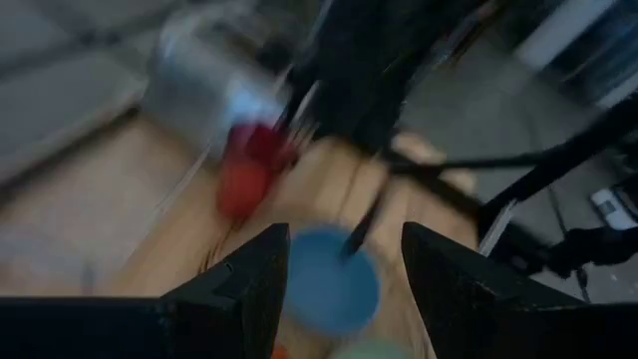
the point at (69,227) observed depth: 15 inches
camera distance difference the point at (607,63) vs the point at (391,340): 183 inches
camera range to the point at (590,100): 215 inches
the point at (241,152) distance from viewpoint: 17 inches
